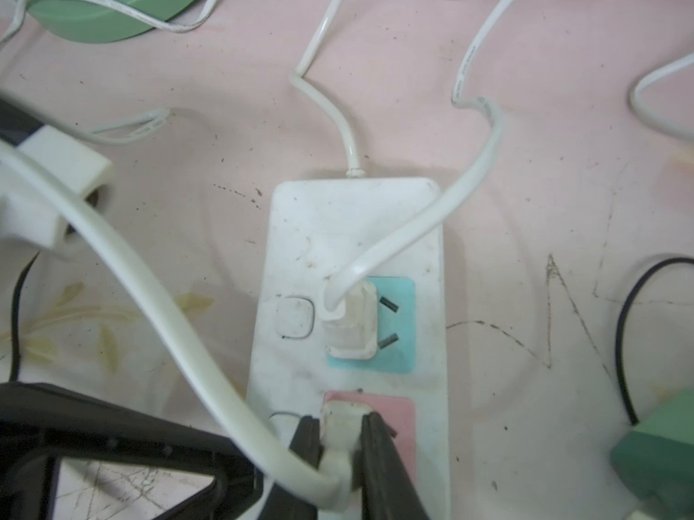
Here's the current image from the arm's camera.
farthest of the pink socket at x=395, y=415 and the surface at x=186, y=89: The surface at x=186, y=89.
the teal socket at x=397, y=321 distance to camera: 0.12 meters.
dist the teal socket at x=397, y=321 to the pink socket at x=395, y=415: 0.03 meters.
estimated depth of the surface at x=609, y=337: 0.14 meters.
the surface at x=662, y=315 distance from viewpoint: 0.14 meters.
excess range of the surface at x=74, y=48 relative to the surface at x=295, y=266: 0.09 meters.
